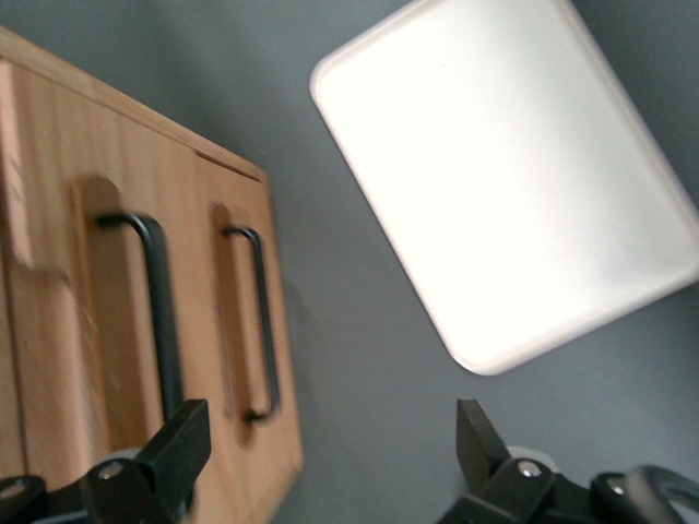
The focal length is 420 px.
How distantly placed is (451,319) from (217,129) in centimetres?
34.8

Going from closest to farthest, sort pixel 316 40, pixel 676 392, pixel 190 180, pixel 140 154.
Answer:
1. pixel 140 154
2. pixel 190 180
3. pixel 676 392
4. pixel 316 40

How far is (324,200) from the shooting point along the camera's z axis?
47.6 centimetres

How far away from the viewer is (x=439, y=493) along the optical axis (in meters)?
0.457

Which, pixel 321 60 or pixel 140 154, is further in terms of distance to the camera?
pixel 321 60

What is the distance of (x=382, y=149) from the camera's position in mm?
462

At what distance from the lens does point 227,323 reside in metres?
0.339

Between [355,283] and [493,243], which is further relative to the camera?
[355,283]

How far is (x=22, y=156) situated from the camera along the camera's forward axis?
19.3cm

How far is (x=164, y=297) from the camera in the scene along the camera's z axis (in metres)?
0.239

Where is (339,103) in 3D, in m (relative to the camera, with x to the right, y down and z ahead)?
(-0.017, -0.179, 0.470)

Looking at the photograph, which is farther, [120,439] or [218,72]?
[218,72]

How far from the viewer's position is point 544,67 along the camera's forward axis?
1.405 ft

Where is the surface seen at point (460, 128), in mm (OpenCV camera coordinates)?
(113, -143, 446)

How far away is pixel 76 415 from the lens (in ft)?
0.646

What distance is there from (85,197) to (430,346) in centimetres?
34.9

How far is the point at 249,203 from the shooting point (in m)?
0.425

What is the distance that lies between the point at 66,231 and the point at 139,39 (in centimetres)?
42.0

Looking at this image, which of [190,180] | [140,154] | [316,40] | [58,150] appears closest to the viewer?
[58,150]

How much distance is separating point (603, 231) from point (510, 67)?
195 mm

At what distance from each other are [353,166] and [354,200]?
0.123 ft

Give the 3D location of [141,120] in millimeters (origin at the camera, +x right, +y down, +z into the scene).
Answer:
(-141, -94, 277)

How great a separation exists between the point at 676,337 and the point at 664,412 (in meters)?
0.075
